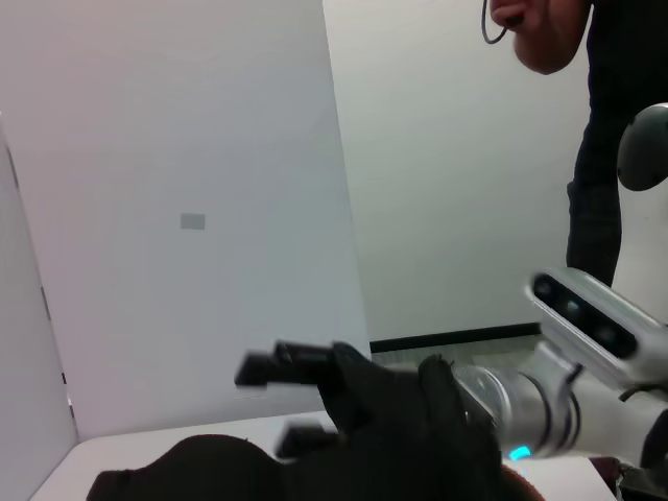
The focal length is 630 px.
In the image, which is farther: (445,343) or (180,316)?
(445,343)

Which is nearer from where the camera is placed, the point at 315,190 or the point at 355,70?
the point at 315,190

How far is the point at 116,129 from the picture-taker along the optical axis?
2.504 ft

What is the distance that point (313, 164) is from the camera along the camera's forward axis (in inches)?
30.92

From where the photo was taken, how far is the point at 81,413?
82.2cm

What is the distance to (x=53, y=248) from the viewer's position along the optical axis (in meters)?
0.786

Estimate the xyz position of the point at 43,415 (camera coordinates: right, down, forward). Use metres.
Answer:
(-0.335, 0.192, 0.758)

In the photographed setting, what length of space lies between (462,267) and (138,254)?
197.8 cm

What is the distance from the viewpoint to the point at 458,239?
2552mm

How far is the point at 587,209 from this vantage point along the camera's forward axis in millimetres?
1170

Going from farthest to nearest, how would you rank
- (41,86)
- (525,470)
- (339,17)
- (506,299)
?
(506,299) → (339,17) → (41,86) → (525,470)

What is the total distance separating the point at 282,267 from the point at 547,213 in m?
1.964

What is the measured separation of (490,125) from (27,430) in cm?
203.7

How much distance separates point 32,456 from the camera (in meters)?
0.725

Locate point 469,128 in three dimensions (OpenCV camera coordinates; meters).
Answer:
(0.533, -0.469, 2.395)

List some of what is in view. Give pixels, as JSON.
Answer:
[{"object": "person", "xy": [616, 125]}]

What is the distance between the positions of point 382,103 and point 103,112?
5.623 feet

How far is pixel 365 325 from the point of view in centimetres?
82.6
